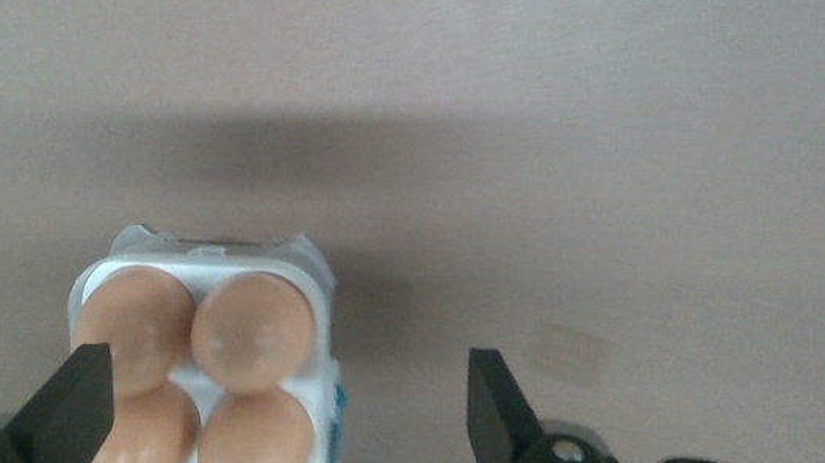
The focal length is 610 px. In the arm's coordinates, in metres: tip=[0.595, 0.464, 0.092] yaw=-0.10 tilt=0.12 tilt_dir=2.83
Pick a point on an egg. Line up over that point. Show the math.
Egg: pixel (138, 313)
Going straight down, the gripper lands at: (336, 260)
Gap right in the picture ≈ -0.064 m
Gap up in the picture ≈ -0.004 m
Picture right, in the arm's axes = (cos(yaw), sin(yaw)) = (cos(-0.10), sin(-0.10)) = (0.995, -0.100)
Picture up, in the arm's axes = (-sin(yaw), cos(yaw)) = (0.100, 0.995)
Move = gap right × picture right + gap up × picture up = -0.064 × (0.995, -0.100) + (-0.004) × (0.100, 0.995) = (-0.064, 0.002) m
New position = tip + move = (0.595, 0.464) + (-0.064, 0.002) = (0.531, 0.466) m
Distance to move = √((-0.064)² + 0.002²) = 0.064 m
Lined up to begin with (within 0.02 m)? 0.064 ≥ 0.02, so no
